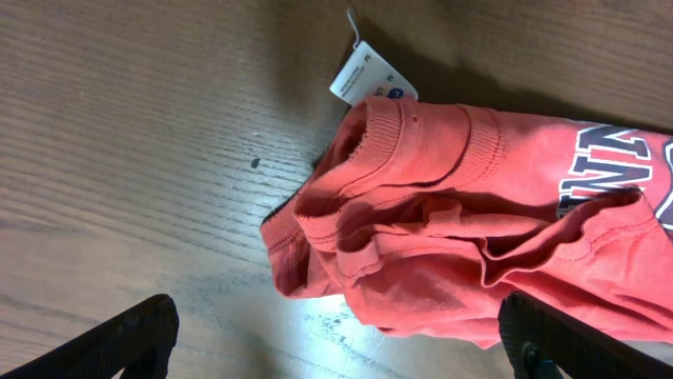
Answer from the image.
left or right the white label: Right
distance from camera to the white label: 6.8 inches
